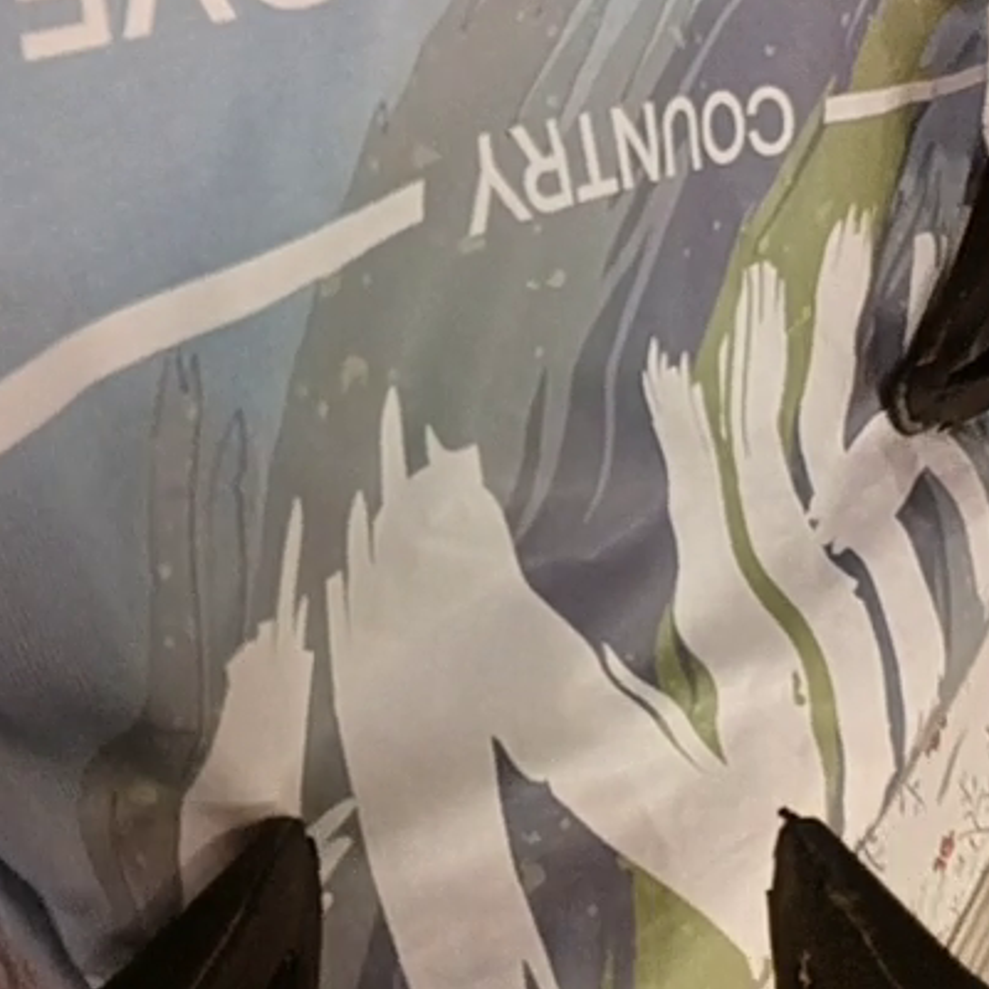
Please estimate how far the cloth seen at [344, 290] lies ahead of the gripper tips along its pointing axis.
0.038 m from the fingertips.
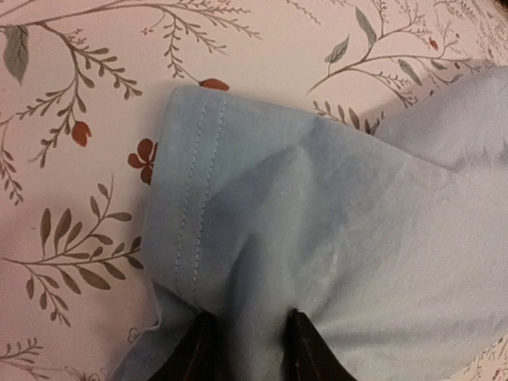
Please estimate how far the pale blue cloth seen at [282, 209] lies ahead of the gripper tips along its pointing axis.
0.024 m from the fingertips.
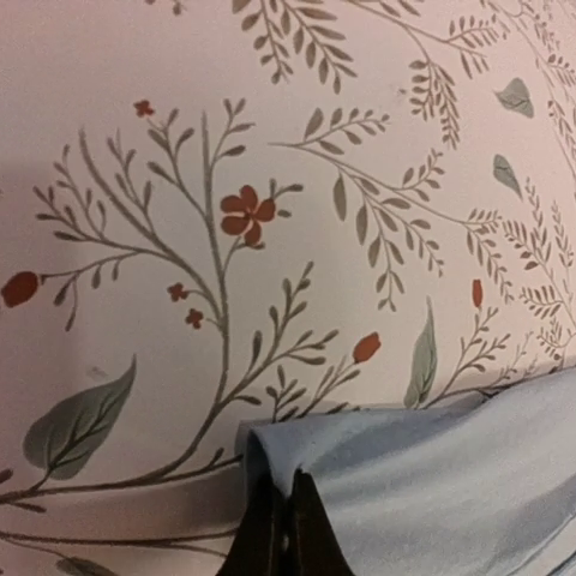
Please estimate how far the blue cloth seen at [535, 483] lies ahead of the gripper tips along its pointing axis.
0.044 m from the fingertips.
